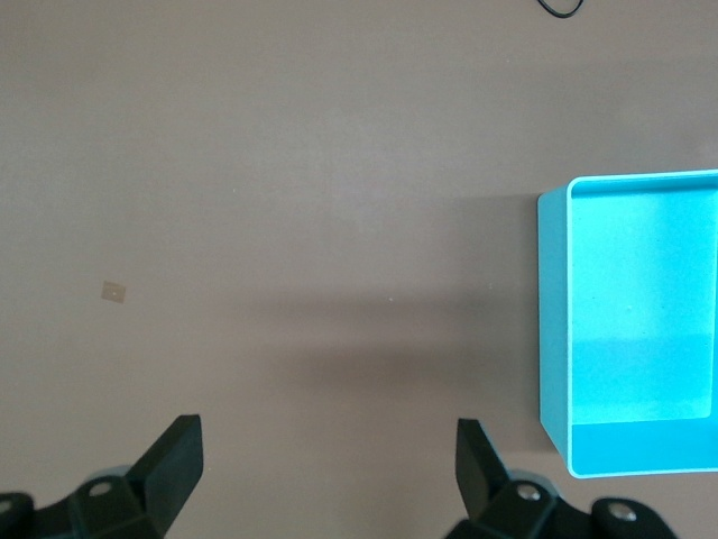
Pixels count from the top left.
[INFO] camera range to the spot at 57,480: 57.9 cm
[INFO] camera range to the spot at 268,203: 53.6 cm
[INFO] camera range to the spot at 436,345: 55.2 cm
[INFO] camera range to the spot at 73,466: 57.6 cm
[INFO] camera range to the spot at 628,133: 52.1 cm
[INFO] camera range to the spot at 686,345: 54.7 cm
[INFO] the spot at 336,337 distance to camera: 55.3 cm
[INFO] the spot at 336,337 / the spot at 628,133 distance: 43.7 cm
